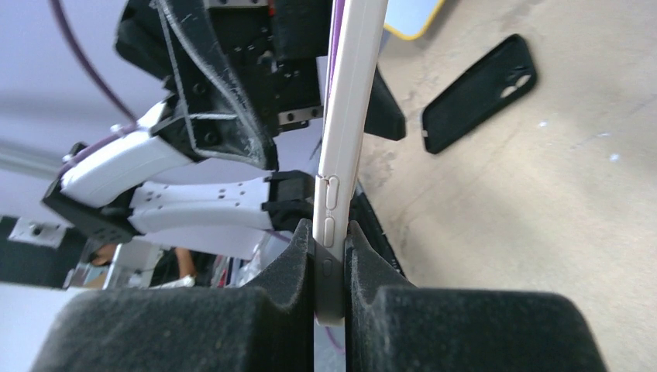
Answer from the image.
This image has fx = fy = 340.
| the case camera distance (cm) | 38.2 |
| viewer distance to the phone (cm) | 9.8 |
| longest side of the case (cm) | 15.3 |
